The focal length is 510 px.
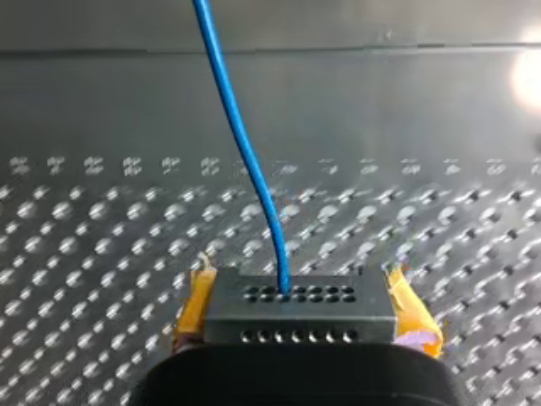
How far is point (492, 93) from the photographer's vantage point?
0.758 feet

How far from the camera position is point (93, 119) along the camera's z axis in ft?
0.845

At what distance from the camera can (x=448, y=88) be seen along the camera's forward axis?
233 mm

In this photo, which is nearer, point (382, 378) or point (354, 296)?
point (382, 378)

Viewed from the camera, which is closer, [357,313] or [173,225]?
[357,313]

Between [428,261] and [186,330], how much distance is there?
17.8 cm

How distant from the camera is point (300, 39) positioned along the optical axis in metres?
0.234

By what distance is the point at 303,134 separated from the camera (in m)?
0.247

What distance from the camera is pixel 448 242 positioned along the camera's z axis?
0.255 m

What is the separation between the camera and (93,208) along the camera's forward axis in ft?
0.894

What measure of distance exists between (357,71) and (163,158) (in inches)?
4.10

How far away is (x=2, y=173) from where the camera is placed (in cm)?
27.2

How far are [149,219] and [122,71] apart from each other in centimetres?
7.4

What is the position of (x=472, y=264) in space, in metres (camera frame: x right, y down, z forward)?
(0.104, 0.032, 0.257)

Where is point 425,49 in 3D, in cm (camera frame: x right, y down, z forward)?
(7.0, -6.9, 22.9)

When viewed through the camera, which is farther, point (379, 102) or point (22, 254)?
point (22, 254)

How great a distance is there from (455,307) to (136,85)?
0.198 meters
